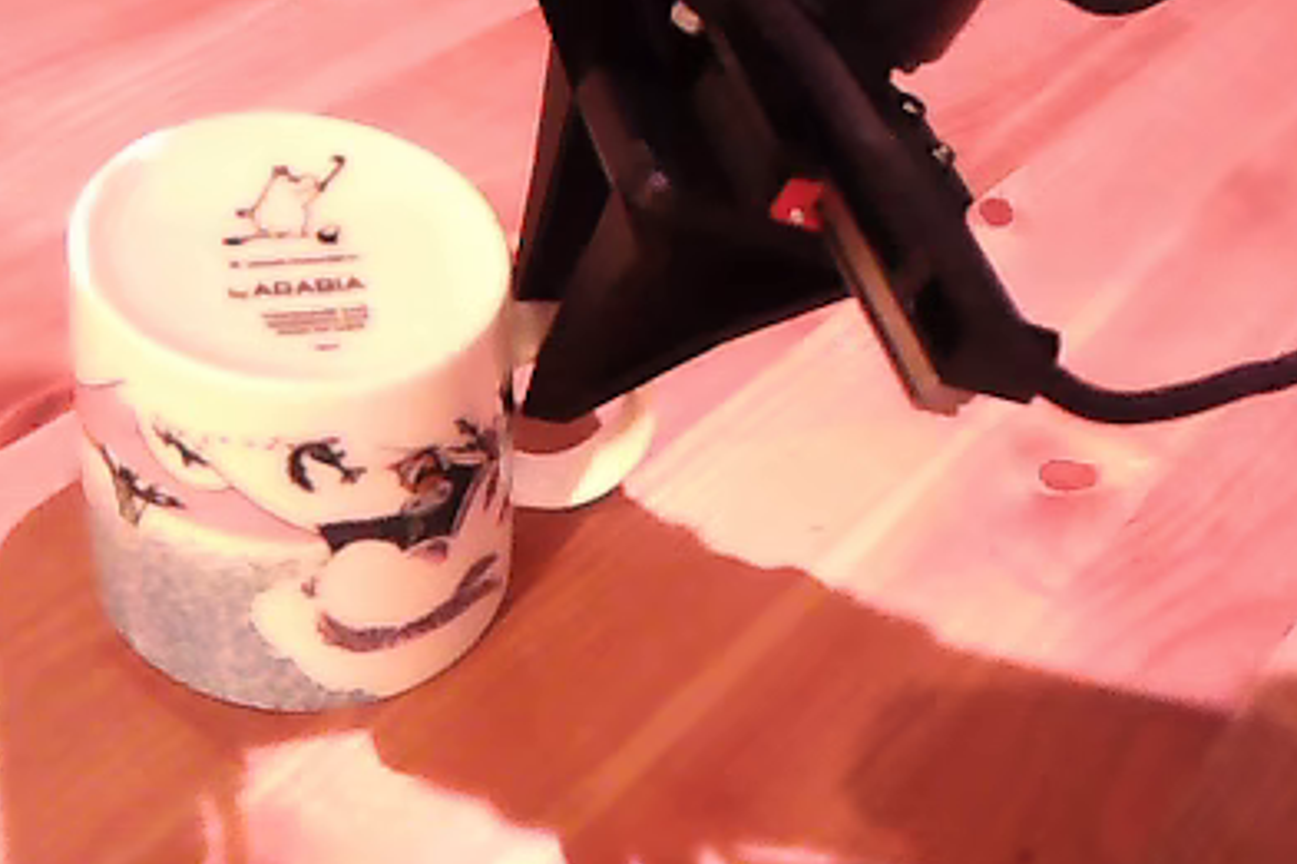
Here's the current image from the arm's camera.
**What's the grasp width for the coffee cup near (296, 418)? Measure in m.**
roughly 0.098 metres

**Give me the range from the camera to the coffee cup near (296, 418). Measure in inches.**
roughly 9.4 inches

